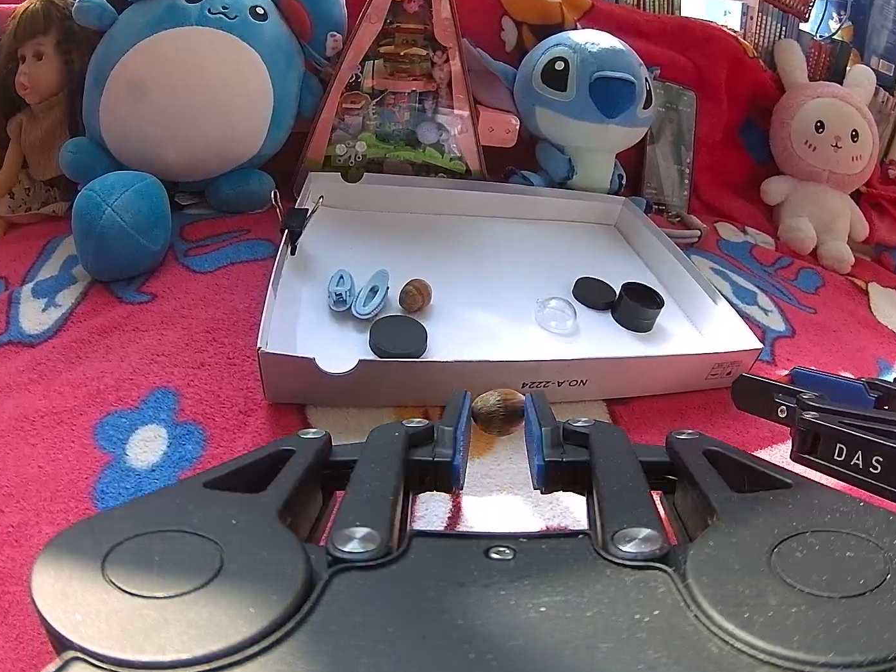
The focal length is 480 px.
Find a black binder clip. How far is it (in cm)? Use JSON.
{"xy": [295, 221], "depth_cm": 29.6}
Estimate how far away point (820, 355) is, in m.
0.351
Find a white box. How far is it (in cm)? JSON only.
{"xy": [494, 247], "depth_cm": 38.8}
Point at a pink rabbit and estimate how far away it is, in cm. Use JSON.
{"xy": [825, 148], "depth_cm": 49.7}
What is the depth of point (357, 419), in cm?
22.1
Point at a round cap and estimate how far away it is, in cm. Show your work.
Position in the image: (394, 336)
Opposite edges: (369, 336), (426, 336)
Size in the image = 426 − 369 = 57 px
Real size ≈ 3.3 cm
Distance from the camera = focal length × real size ÷ size in the image = 480 × 3.3 ÷ 57 = 27.8 cm
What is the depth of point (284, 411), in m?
0.214
